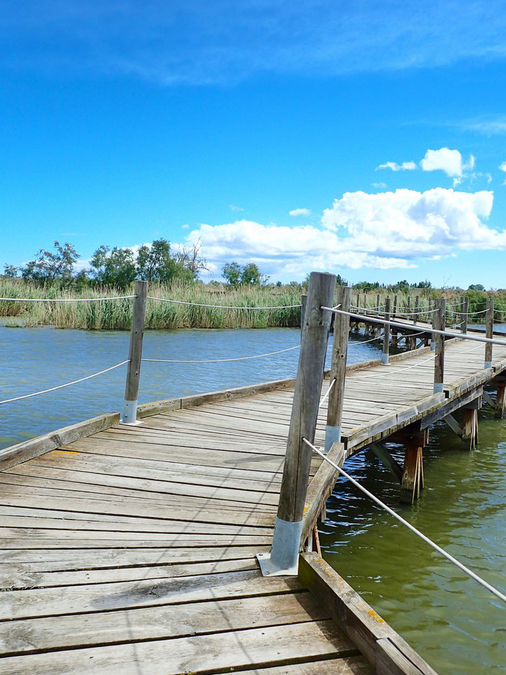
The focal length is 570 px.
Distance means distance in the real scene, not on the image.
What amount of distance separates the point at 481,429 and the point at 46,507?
817 centimetres

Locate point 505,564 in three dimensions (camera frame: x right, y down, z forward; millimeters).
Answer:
(1920, 1723, 4427)

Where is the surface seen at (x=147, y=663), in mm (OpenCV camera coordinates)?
(-344, 1057, 1881)

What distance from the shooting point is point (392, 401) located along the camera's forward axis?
6746mm

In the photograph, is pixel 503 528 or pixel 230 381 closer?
pixel 503 528

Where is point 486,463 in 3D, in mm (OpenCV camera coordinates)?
(3001, 1613, 7448)

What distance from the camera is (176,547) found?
8.96 ft

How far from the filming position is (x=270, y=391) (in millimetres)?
7349

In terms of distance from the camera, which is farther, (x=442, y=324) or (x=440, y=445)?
(x=440, y=445)

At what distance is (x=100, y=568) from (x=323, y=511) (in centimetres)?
224

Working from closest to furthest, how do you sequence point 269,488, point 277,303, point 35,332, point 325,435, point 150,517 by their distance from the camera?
point 150,517 → point 269,488 → point 325,435 → point 35,332 → point 277,303

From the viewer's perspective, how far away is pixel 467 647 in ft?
10.8

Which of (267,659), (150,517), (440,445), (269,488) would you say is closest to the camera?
(267,659)

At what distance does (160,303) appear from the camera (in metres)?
21.7

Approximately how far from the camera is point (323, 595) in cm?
231

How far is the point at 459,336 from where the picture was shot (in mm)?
1856

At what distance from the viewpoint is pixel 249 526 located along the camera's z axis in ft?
9.81

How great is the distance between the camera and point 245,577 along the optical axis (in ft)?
8.12

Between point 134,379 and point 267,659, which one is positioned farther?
point 134,379

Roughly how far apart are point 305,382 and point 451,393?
5078mm

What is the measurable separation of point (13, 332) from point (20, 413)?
11.0 metres

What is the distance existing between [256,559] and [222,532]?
1.01 feet

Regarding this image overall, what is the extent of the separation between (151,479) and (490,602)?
7.82ft
